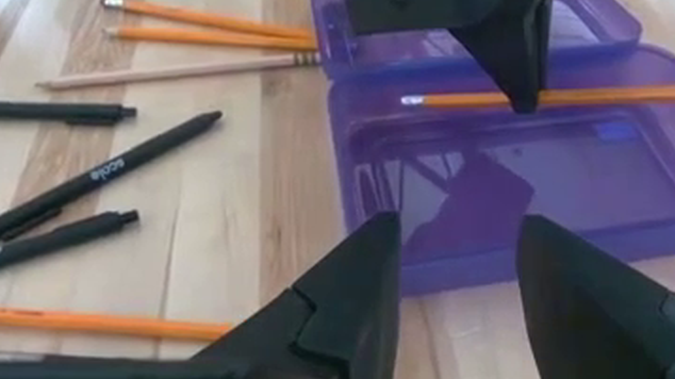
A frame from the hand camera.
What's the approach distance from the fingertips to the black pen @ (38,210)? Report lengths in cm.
18.9 cm
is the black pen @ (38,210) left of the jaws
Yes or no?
Yes
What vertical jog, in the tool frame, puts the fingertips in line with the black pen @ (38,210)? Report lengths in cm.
Down: 9.6 cm
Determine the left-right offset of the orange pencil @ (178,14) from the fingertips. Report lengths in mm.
Left: 181 mm
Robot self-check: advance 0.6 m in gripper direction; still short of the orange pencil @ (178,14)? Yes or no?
No
